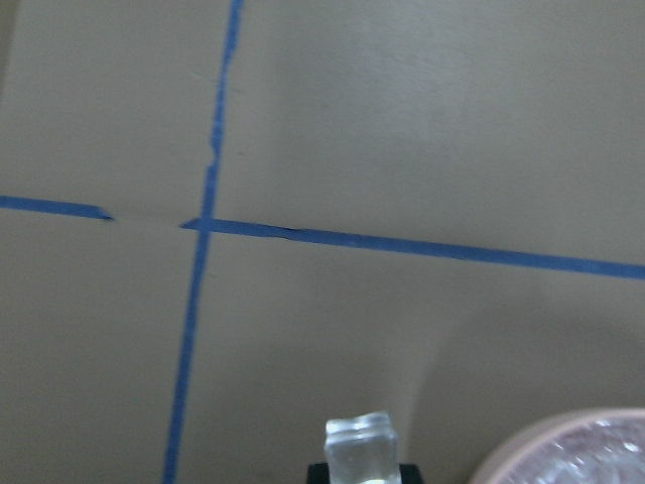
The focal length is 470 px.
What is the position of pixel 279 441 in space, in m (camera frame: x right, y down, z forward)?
(-0.032, 0.144, 0.335)

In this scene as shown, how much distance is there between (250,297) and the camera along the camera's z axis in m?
0.35

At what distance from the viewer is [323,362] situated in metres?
0.34

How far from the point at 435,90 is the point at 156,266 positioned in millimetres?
253

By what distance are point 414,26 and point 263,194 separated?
0.18 m

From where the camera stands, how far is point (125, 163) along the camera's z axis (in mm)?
369

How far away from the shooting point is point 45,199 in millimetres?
370

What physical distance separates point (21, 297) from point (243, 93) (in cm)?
23.6

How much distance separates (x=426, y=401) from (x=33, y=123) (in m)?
0.38

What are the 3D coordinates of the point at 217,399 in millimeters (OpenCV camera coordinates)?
(-78, 117, 342)

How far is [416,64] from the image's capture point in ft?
1.18

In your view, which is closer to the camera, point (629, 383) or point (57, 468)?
point (629, 383)

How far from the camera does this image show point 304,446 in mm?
333

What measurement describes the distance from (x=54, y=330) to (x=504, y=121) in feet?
1.24

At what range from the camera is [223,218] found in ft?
1.17

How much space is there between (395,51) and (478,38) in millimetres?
64

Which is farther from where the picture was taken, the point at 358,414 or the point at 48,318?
the point at 48,318

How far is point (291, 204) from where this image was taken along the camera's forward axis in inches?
13.97

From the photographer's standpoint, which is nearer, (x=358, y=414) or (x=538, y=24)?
(x=358, y=414)

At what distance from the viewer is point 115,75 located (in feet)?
1.24

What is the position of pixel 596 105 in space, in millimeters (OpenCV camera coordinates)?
(203, -101, 346)
